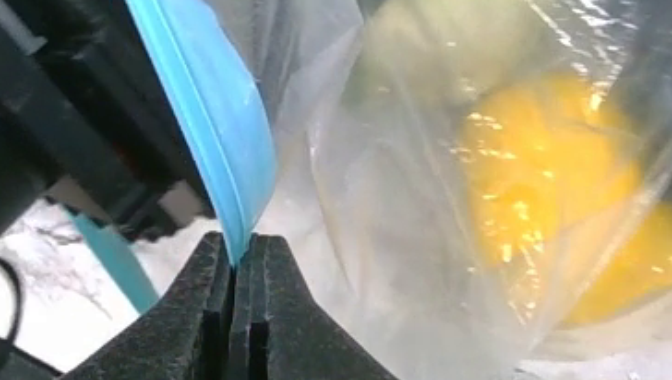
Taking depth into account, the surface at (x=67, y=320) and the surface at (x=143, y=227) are 0.25 m apart.
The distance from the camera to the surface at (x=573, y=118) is 0.22 m.
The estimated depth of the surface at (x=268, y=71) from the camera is 0.19 m.
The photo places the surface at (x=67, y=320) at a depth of 0.39 m.
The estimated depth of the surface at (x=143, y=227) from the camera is 0.17 m.
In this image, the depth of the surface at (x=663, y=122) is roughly 0.21 m.
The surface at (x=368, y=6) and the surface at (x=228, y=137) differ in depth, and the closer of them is the surface at (x=228, y=137).
